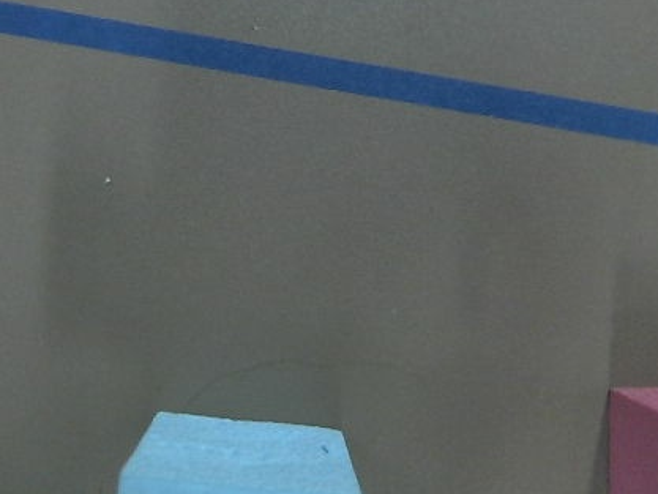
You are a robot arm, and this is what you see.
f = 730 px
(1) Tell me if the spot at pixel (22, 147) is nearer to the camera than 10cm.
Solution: No
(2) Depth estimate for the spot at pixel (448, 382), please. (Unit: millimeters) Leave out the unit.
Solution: 238
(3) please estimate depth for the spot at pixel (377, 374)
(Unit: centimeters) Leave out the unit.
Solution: 23.6
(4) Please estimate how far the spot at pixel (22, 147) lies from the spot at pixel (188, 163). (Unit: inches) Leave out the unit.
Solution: 2.1
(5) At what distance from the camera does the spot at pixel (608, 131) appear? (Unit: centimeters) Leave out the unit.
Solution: 23.9
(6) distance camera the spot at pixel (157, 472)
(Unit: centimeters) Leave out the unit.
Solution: 17.4
